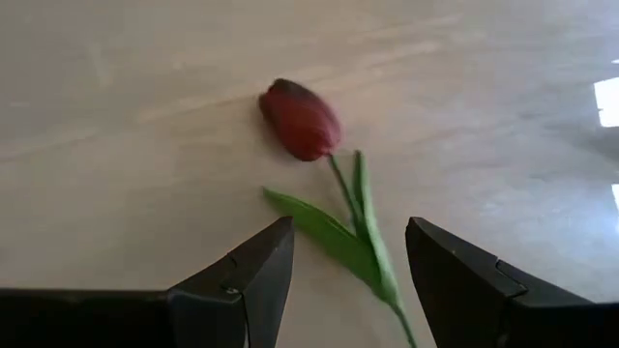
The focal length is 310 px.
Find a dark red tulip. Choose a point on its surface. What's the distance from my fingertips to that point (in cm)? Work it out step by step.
Where the fingertips would meet: pixel (341, 232), depth ≈ 11.0 cm
Dark red tulip: pixel (300, 116), depth ≈ 16.8 cm
Ahead = object depth - fingertip depth = 16.8 - 11.0 = 5.8 cm
Right of the fingertips ≈ -1.7 cm
Down from the fingertips ≈ -5.2 cm
Total distance = √(ahead² + right² + down²) = √(5.8² + (-1.7)² + (-5.2)²) = 8.0 cm
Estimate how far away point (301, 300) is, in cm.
19.5
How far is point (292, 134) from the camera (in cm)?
17.0
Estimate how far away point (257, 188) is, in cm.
18.3
